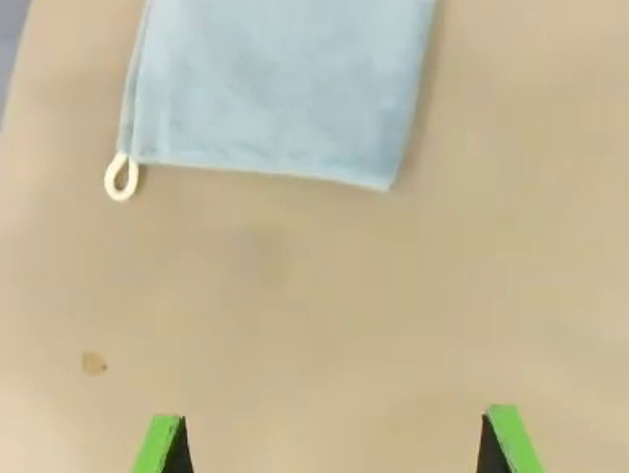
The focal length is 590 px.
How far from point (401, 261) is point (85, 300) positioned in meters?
0.207

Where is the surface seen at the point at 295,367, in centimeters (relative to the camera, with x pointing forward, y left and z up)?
(36.0, 1.2, -8.1)

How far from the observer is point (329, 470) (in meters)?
0.363

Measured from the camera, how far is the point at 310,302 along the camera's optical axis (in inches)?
14.00

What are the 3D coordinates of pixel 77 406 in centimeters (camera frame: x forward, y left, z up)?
(37.9, 16.7, -11.7)

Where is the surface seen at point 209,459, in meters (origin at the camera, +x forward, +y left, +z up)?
(0.371, 0.071, -0.148)

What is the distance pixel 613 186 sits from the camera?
33.1 cm

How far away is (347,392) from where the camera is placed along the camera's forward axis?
35.8 cm

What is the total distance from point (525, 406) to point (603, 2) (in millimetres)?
262

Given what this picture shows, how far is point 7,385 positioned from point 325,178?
0.902 feet

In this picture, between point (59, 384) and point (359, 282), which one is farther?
point (59, 384)

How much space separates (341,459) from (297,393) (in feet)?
0.173

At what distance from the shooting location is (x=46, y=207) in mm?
370

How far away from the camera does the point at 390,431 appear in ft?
1.172

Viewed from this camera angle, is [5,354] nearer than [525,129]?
No

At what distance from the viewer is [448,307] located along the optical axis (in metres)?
0.347

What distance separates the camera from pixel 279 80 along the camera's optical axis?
0.346m

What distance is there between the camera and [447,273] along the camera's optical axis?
346 mm

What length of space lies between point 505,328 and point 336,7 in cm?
22.0

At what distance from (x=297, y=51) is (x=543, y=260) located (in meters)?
0.194

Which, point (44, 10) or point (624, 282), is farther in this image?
point (44, 10)
